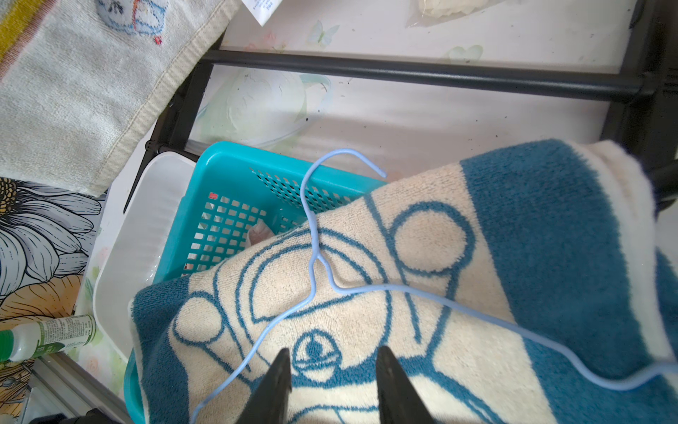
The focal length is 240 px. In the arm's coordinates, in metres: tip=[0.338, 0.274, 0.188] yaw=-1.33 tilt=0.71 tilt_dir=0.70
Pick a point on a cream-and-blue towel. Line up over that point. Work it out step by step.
Cream-and-blue towel: pixel (521, 230)
Going straight down, the gripper lands at: (371, 319)
Gap right in the picture: about 0.080 m
Gap up in the picture: about 0.050 m
Picture right, in the arm's axes = (cos(yaw), sin(yaw)) = (cos(-1.33), sin(-1.33)) = (0.238, -0.971)
Picture up, in the arm's axes = (-sin(yaw), cos(yaw)) = (0.971, 0.238)
Move = gap right * picture right + gap up * picture up = 0.080 * (0.238, -0.971) + 0.050 * (0.971, 0.238) = (0.068, -0.066) m
New position = tip + move = (0.338, 0.274) + (0.068, -0.066) = (0.406, 0.208) m
Length of the move = sqrt(0.068^2 + (-0.066)^2) = 0.095 m
Lined up before the move (within 0.02 m)? 0.095 >= 0.02, so no
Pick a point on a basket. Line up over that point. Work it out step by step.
Basket: pixel (243, 186)
Going straight down, the gripper lands at: (371, 319)
Gap right in the picture: about -0.153 m
Gap up in the picture: about 0.113 m
Picture right, in the arm's axes = (cos(yaw), sin(yaw)) = (cos(-1.33), sin(-1.33)) = (0.238, -0.971)
Picture up, in the arm's axes = (-sin(yaw), cos(yaw)) = (0.971, 0.238)
Move = gap right * picture right + gap up * picture up = -0.153 * (0.238, -0.971) + 0.113 * (0.971, 0.238) = (0.073, 0.175) m
New position = tip + move = (0.338, 0.274) + (0.073, 0.175) = (0.411, 0.449) m
Length of the move = sqrt(0.073^2 + 0.175^2) = 0.190 m
Lined up before the move (within 0.02 m)? 0.190 >= 0.02, so no
